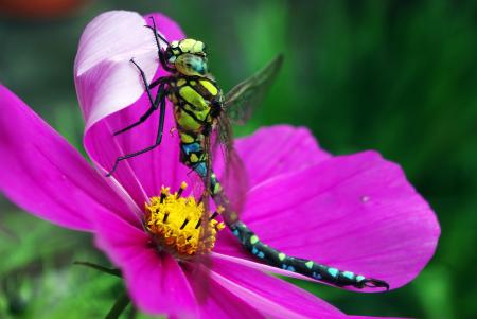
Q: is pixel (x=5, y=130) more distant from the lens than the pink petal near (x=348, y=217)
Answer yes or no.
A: no
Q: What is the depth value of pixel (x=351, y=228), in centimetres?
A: 21.2cm
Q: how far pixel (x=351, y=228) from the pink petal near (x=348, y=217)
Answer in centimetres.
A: 0.3cm
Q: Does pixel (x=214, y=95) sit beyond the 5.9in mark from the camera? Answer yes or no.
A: yes
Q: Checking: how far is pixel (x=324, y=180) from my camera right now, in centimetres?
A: 22.0cm
